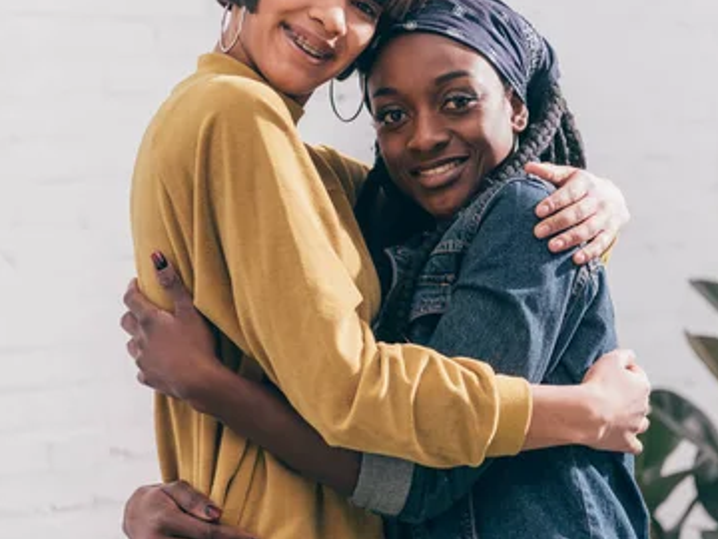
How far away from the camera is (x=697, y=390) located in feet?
10.1

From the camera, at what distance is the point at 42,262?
2.43 m

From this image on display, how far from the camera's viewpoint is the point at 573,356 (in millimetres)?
1384

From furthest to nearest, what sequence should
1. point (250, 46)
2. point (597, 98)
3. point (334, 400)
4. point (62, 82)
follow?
point (597, 98) > point (62, 82) > point (250, 46) > point (334, 400)

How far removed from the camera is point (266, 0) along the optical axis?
1.37m

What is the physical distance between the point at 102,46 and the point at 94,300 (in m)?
0.45

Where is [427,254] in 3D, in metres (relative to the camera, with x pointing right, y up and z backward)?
(0.07, 0.01, -1.37)

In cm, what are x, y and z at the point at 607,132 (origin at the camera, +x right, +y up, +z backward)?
(54, 30, -300)

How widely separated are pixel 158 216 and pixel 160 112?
0.10 m

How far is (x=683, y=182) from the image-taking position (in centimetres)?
303

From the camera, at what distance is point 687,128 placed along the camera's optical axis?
3.02m

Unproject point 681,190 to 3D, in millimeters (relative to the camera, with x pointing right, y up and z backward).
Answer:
(713, 175, -3028)

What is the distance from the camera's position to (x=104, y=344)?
249 cm

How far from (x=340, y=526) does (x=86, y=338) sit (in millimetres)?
1271

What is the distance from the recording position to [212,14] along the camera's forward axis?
2597 millimetres

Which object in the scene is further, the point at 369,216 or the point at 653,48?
the point at 653,48

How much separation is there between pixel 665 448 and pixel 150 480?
3.21ft

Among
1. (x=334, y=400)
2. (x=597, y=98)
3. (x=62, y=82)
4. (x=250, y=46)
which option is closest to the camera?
(x=334, y=400)

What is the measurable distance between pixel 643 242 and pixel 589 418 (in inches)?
71.0

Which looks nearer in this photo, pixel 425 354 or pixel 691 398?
pixel 425 354

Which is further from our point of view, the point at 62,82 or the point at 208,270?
the point at 62,82

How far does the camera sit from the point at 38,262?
7.96 ft

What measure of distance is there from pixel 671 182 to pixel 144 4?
122cm
